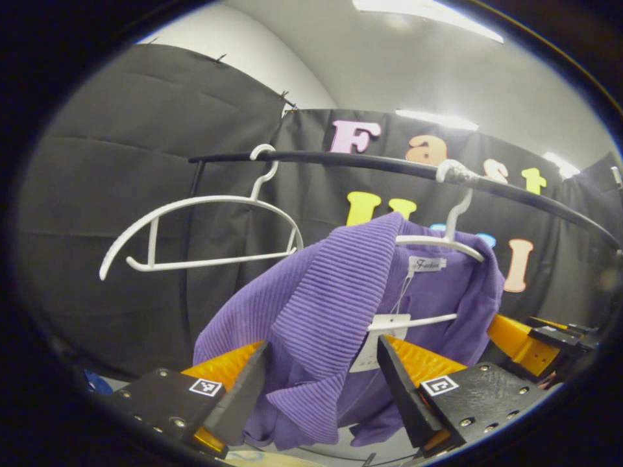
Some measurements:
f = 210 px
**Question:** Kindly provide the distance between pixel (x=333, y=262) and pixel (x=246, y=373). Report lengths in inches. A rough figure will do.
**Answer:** About 4 in

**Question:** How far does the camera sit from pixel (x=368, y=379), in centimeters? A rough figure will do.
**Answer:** About 21 cm

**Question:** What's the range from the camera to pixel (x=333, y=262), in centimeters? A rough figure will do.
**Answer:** About 13 cm

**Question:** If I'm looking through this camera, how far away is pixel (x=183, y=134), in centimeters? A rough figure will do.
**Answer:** About 76 cm

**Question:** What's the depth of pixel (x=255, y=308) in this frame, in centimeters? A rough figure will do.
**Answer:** About 13 cm

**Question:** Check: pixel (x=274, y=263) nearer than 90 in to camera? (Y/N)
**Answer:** Y

